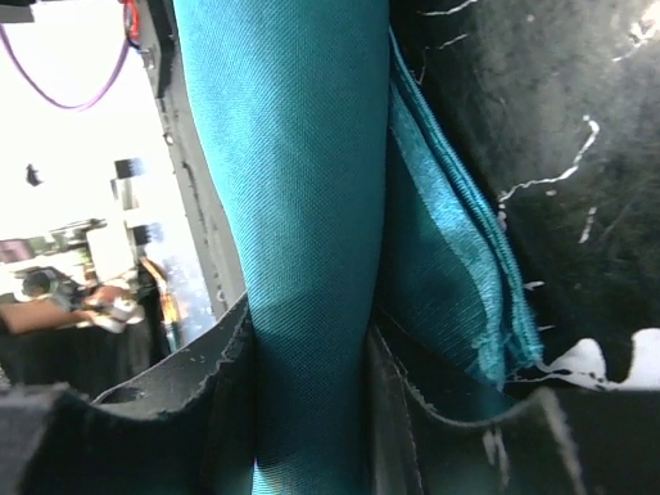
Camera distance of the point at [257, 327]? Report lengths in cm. 11.2 centimeters
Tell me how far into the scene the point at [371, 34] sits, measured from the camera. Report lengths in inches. 3.8 inches
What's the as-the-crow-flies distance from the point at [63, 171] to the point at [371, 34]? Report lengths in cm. 294.6 centimeters
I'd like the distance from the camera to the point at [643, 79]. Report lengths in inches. 2.6 inches
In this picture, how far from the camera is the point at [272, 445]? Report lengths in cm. 11.7 centimeters
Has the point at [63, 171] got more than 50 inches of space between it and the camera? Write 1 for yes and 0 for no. 1
